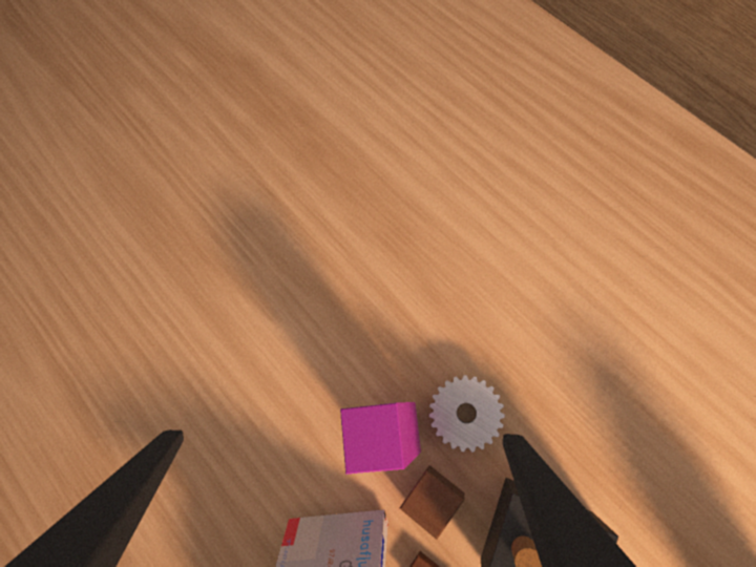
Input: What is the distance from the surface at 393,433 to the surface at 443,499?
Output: About 3.7 inches.
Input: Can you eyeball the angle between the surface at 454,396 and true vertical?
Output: About 90 deg.
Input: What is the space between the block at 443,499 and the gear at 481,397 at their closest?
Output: About 0.9 inches.
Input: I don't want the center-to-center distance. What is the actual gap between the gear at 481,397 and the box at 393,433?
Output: About 0.5 inches.
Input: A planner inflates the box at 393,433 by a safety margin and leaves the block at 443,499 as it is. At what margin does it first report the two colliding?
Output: About 0.4 inches.
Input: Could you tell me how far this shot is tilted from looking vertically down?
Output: About 16 deg.
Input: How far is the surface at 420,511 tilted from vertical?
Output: About 90 deg.
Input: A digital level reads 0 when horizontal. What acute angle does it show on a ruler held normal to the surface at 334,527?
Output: About 37 deg.
